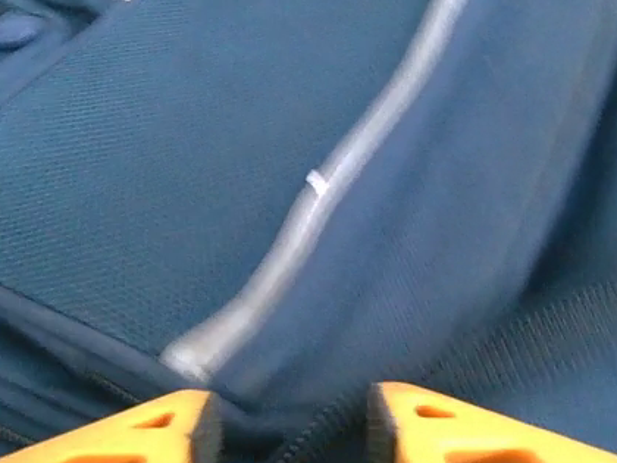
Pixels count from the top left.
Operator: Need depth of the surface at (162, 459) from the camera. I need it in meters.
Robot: Maybe 0.069 meters.
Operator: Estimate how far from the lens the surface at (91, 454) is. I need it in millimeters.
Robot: 71 millimeters or so.
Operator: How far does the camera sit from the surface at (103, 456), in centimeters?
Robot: 7.1 centimeters from the camera.
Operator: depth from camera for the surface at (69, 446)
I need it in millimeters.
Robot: Depth: 72 millimeters.
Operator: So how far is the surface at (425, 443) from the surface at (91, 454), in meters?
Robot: They're about 0.041 meters apart.
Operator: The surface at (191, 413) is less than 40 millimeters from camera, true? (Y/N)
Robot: N
